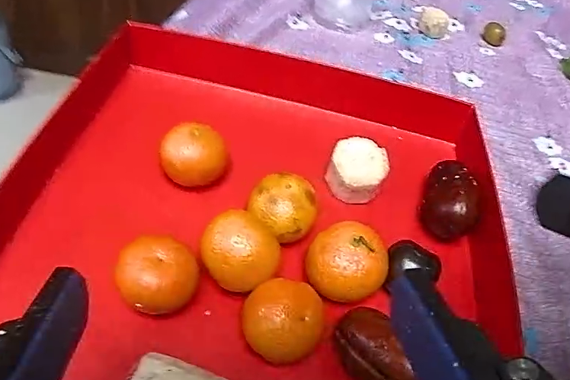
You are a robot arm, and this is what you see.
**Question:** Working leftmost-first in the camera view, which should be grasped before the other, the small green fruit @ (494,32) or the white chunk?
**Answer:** the white chunk

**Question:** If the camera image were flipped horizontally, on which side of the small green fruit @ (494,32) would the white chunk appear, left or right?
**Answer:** right

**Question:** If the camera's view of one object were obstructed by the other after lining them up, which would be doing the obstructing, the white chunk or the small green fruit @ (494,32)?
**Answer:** the white chunk

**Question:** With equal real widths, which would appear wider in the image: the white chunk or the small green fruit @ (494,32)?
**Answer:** the white chunk

